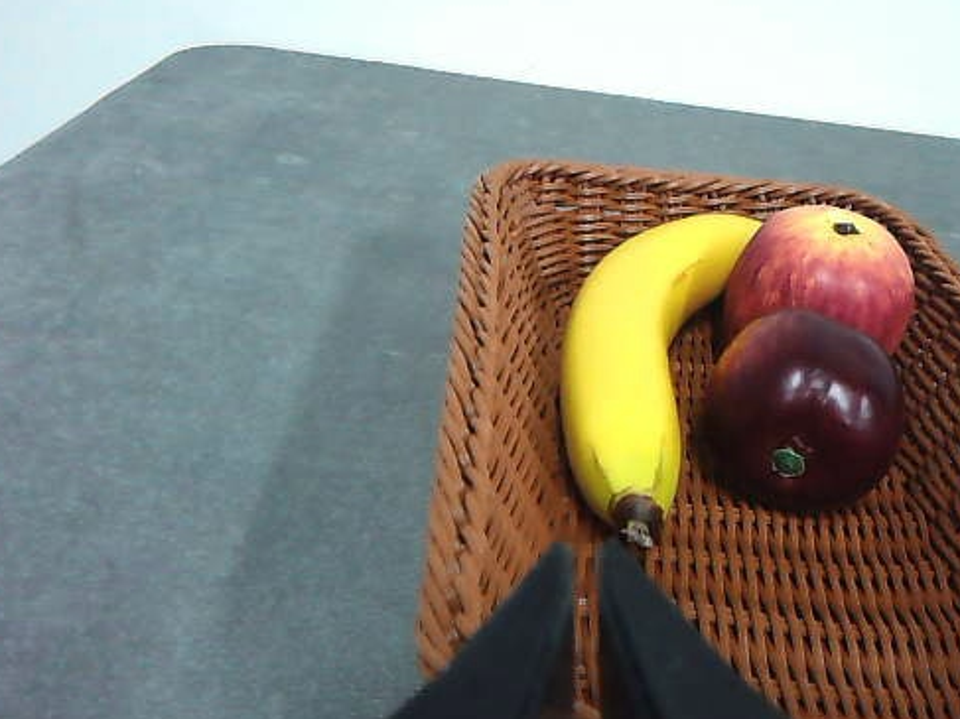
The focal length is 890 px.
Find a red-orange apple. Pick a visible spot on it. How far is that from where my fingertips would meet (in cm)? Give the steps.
Where the fingertips would meet: pixel (594, 568), depth ≈ 12.3 cm
Red-orange apple: pixel (822, 259), depth ≈ 31.9 cm
Forward = object depth − fingertip depth = 31.9 − 12.3 = 19.6 cm
Right of the fingertips ≈ 8.3 cm
Down from the fingertips ≈ -6.4 cm
Total distance = √(forward² + right² + down²) = √(19.6² + 8.3² + (-6.4)²) = 22.2 cm
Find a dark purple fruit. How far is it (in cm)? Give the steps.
Position in the image: (805, 400)
Opposite edges: (710, 381), (897, 443)
Span in the image = √((897 − 710)² + (443 − 381)²) = 197 px
Physical span ≈ 6.1 cm
Distance = focal length × physical span ÷ span in the image = 890 × 6.1 ÷ 197 = 27.6 cm
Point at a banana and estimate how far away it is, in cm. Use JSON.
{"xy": [617, 400], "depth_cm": 27.5}
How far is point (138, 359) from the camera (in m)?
0.339
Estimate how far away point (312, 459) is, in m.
0.305
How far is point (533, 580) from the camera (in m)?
0.110
